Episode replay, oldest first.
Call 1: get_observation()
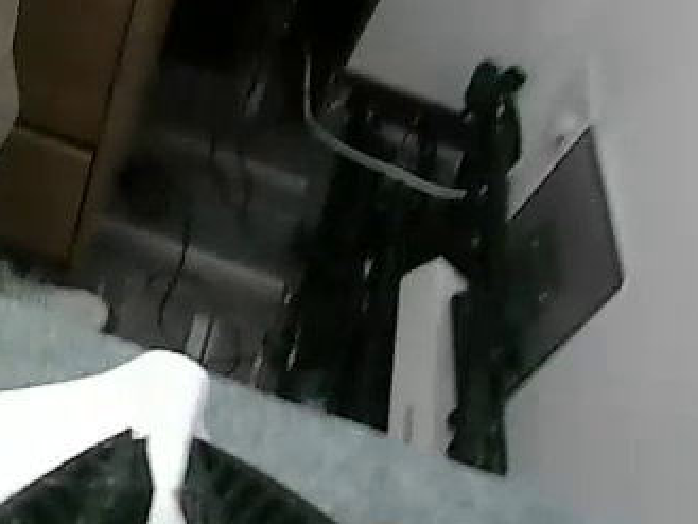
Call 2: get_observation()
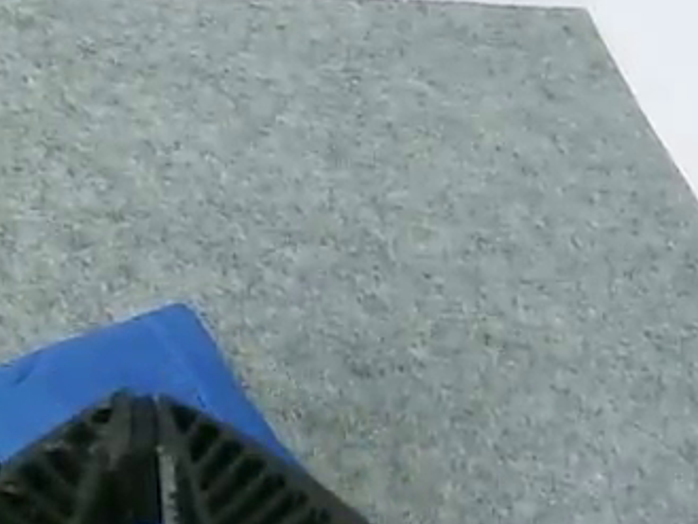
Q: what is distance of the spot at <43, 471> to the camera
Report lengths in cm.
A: Roughly 10.9 cm from the viewpoint.
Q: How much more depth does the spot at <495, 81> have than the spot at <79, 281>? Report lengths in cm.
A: It's 14.3 cm deeper.
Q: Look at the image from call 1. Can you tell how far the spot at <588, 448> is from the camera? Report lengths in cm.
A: Roughly 85.9 cm from the viewpoint.
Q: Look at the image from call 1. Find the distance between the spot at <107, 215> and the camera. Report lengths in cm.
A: It's about 114.0 cm away.
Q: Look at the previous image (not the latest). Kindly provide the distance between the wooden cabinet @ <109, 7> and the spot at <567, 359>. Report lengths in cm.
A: Straight line: 53.6 cm.
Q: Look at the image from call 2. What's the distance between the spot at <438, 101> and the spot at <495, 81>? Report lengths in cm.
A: Approximately 3.7 cm.
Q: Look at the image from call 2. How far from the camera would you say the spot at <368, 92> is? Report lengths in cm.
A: Depth: 41.9 cm.
